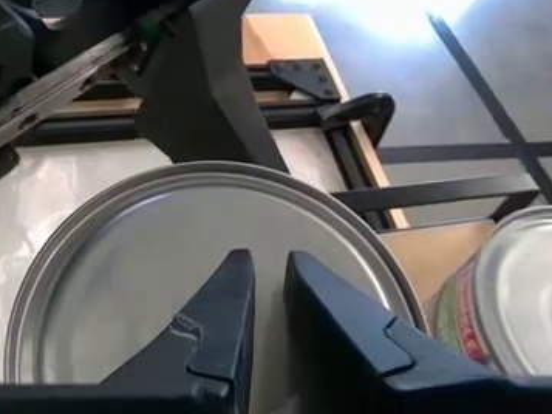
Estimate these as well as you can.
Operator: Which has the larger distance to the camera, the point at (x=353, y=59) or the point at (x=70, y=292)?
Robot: the point at (x=353, y=59)
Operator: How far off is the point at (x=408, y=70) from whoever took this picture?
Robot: roughly 1.80 metres
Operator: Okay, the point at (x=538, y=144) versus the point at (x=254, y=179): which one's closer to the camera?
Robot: the point at (x=254, y=179)
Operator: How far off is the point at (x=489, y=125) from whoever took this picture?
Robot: roughly 1.71 metres
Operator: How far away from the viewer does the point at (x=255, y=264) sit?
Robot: roughly 0.11 metres
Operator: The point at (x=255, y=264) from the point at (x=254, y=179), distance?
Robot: roughly 0.02 metres
